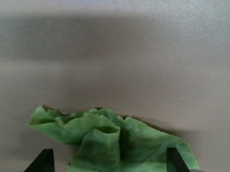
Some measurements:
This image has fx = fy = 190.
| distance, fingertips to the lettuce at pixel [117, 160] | 1.7 cm |
